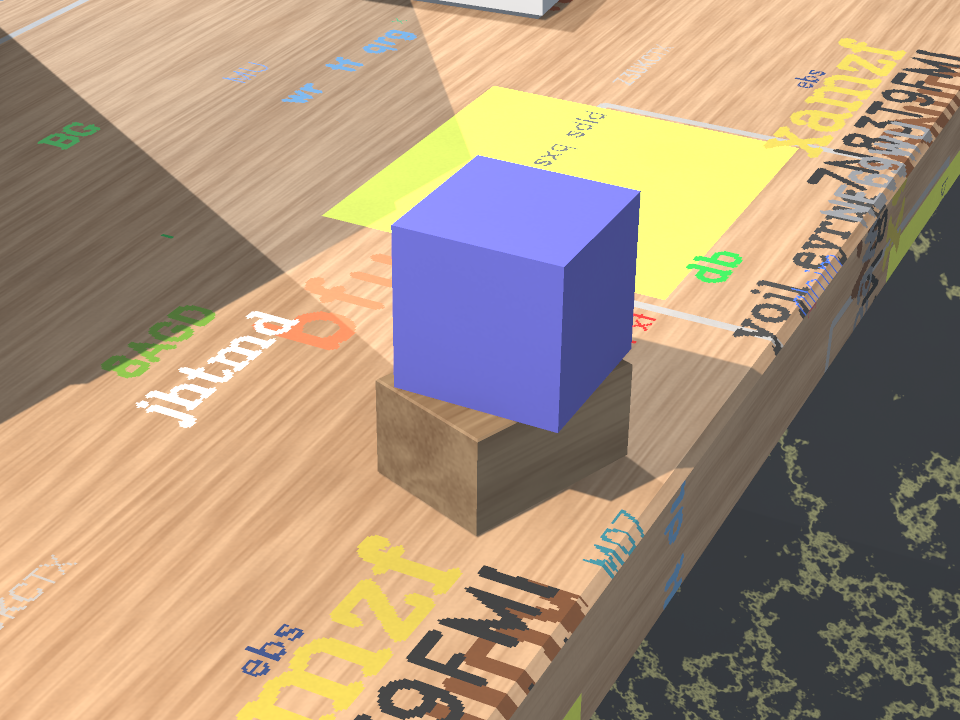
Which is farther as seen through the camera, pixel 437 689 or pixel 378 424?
pixel 378 424

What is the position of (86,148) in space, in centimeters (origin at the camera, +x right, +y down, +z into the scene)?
(-9.8, -5.3, 45.8)

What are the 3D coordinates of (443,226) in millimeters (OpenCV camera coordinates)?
(-6, -22, 307)

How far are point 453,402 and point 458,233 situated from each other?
1.25 inches

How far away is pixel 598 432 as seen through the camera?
0.33 metres

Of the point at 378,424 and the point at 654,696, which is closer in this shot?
the point at 378,424

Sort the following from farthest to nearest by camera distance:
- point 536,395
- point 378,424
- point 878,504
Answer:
1. point 878,504
2. point 378,424
3. point 536,395

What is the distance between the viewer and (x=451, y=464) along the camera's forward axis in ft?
1.04

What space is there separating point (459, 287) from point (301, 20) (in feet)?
0.82

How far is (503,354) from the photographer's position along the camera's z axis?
0.31 metres

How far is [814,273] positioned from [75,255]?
0.537 feet

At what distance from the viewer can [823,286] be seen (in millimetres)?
403

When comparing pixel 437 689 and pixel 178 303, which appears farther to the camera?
pixel 178 303

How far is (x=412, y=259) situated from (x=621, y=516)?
0.197 feet

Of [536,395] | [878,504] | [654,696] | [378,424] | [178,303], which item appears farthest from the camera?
[654,696]

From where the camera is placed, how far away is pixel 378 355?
0.37 meters

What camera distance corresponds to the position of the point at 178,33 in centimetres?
52.6

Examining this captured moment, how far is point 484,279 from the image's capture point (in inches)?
11.96

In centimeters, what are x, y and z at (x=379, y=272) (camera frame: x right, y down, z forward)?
(-2.2, -1.9, 40.3)

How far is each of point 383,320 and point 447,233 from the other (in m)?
0.08

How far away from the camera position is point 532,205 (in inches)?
12.38

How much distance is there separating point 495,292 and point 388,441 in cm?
4.1

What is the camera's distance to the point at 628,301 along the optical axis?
32.8 centimetres
